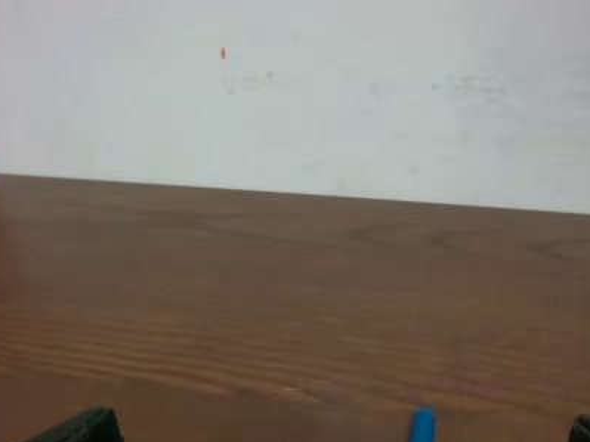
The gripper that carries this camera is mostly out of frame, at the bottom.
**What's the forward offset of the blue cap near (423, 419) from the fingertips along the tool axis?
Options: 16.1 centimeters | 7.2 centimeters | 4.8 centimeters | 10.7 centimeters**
16.1 centimeters

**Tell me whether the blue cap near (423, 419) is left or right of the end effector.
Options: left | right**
right

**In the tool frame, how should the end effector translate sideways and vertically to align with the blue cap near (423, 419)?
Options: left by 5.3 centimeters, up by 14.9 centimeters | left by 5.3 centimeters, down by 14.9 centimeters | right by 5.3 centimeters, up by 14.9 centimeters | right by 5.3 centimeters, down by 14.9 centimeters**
right by 5.3 centimeters, down by 14.9 centimeters

